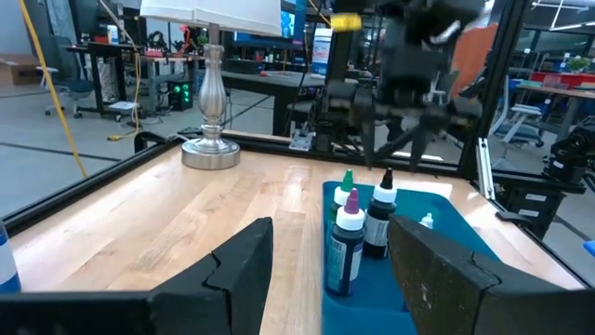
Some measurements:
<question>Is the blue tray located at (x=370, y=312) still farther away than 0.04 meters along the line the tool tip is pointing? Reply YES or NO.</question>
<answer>YES.</answer>
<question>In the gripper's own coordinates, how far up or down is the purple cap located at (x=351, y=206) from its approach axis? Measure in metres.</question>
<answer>down by 0.083</answer>
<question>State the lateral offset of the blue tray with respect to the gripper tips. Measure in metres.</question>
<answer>right by 0.044</answer>
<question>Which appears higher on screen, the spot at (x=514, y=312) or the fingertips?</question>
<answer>The fingertips.</answer>
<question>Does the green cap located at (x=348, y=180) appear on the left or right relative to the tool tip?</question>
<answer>right</answer>
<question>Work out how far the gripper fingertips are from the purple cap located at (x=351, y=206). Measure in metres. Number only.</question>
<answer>0.203</answer>
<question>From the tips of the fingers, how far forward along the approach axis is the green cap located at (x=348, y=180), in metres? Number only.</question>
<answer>0.231</answer>
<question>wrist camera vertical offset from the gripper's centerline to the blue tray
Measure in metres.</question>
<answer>down by 0.128</answer>
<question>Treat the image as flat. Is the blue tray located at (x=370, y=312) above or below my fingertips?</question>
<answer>Below.</answer>
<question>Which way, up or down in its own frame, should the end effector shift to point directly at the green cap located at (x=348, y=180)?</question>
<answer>down</answer>
